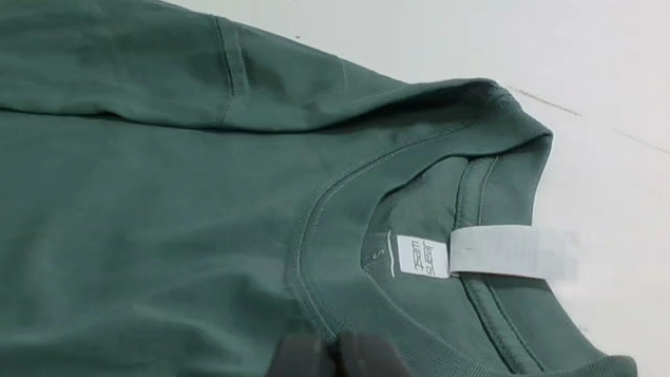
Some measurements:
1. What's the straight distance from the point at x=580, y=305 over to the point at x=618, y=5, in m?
0.253m
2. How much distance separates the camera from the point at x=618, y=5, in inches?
21.2in
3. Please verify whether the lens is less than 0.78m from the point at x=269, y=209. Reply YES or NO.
YES
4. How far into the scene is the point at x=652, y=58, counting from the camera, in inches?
19.3in
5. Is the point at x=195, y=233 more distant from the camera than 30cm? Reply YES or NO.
YES
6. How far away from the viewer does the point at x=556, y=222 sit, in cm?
38.3cm
